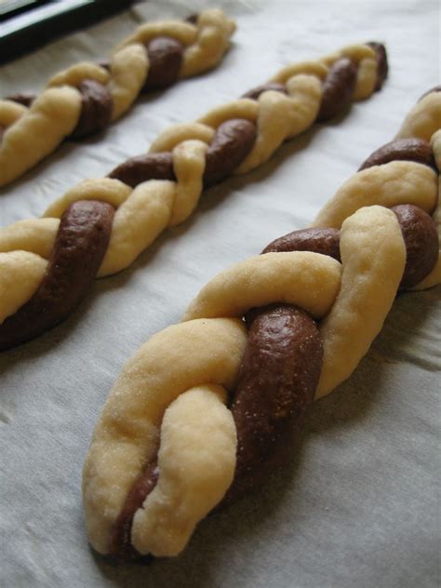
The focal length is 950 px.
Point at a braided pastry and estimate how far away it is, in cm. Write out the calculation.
Position in the image: (261, 356)
Edges: (94, 546), (440, 96)
Size in the image = √((440 - 94)² + (546 - 96)²) = 568 px
True size ≈ 12.0 cm
Depth = focal length · true size / size in the image = 950 · 12.0 / 568 = 20.1 cm
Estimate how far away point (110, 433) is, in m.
0.20
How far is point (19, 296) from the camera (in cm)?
23.0
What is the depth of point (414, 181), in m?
0.23
